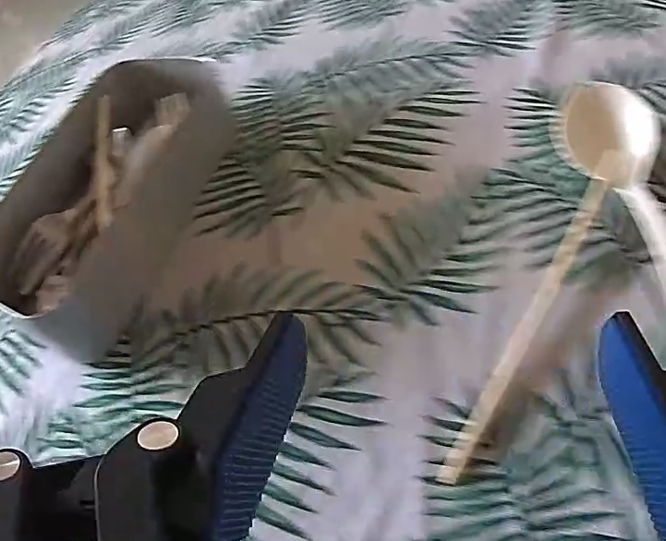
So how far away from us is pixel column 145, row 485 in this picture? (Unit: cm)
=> 7.5
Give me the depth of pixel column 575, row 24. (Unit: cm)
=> 36.3
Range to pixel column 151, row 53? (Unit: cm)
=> 50.8
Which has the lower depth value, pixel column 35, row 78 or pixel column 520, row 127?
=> pixel column 520, row 127
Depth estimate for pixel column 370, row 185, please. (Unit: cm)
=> 33.0
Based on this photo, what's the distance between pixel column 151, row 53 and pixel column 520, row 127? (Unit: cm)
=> 36.9
